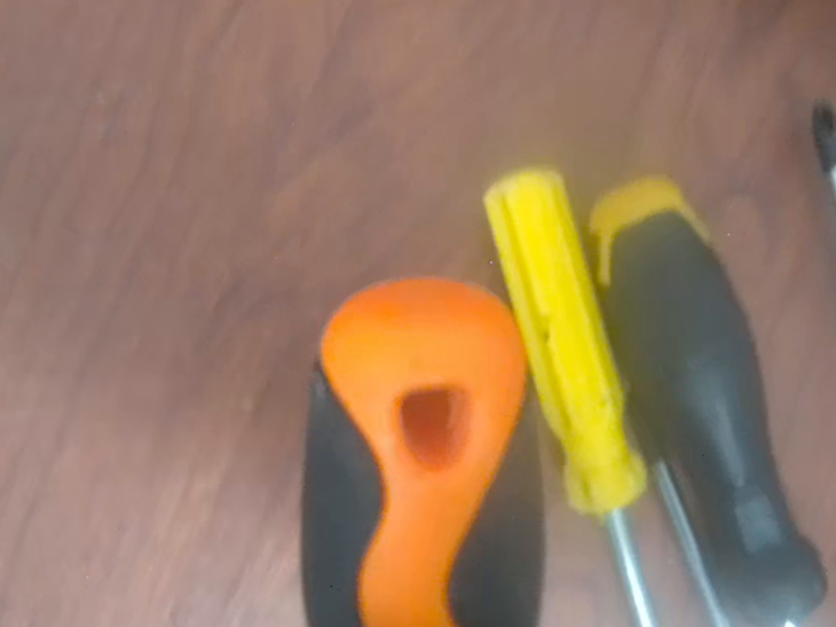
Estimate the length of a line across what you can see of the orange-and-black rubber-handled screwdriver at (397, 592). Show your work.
Real size ≈ 2.1 cm
Endpoints: (304, 592), (539, 592)
Size in pixels = 539 − 304 = 235 px
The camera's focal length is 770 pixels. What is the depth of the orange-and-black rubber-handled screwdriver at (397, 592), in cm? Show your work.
Depth = focal length × real size / size in pixels = 770 × 2.1 / 235 = 6.9 cm
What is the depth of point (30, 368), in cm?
17.9
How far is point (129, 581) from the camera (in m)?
0.173
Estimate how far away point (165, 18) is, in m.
0.188
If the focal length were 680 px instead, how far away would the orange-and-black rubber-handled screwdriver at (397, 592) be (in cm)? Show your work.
Depth = focal length × real size / size in pixels = 680 × 2.1 / 235 = 6.1 cm
